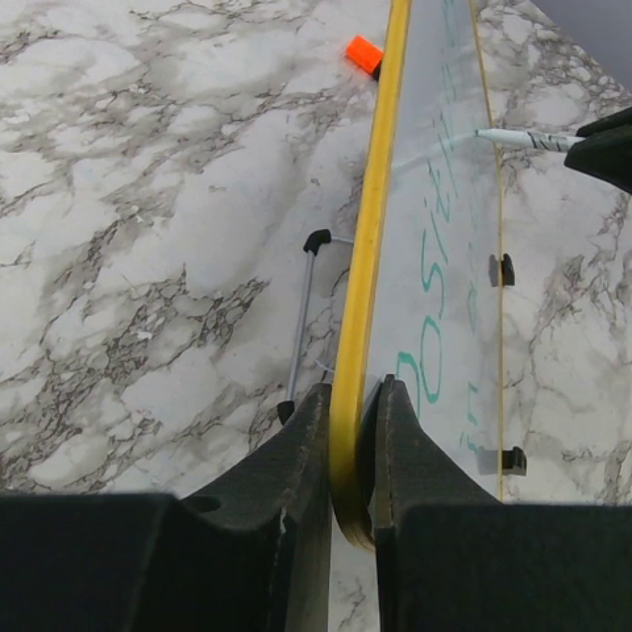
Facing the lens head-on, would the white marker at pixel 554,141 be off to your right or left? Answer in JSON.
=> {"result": "left"}
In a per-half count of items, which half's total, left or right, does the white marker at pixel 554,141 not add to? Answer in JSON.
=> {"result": "left"}
